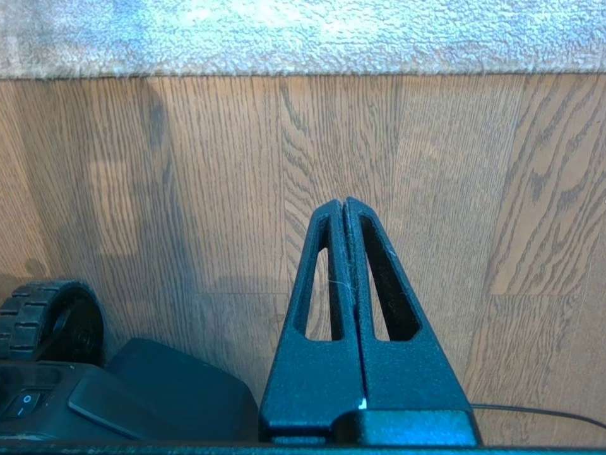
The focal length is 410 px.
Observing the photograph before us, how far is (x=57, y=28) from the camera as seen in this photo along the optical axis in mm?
400

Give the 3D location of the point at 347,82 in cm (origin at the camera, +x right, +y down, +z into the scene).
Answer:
(4.5, -14.8, 41.6)

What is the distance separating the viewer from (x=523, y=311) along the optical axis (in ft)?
1.700

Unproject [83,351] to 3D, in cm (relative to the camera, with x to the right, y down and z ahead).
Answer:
(-27.5, 15.5, 50.8)

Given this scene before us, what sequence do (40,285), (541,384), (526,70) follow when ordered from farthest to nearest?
1. (541,384)
2. (40,285)
3. (526,70)

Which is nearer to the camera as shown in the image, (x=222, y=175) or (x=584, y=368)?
(x=222, y=175)

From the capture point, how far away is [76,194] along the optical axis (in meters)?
0.485

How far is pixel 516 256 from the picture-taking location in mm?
486

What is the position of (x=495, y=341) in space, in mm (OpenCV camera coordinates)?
(259, 154, 538)

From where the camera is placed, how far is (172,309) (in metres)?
0.548

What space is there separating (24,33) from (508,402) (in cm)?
75.2

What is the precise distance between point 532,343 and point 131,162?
1.837 feet

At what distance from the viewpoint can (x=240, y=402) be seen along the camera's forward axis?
0.527 m

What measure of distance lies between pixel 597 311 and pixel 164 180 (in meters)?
0.571

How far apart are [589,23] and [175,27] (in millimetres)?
394

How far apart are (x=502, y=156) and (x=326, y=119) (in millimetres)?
195

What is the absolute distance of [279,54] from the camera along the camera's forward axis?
15.80 inches

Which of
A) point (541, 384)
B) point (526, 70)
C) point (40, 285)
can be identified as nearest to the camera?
point (526, 70)

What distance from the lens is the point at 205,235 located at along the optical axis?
498 mm

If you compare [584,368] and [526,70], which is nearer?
[526,70]

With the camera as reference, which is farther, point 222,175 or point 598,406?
point 598,406

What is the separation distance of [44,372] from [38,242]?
212 mm

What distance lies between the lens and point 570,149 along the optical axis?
432 millimetres
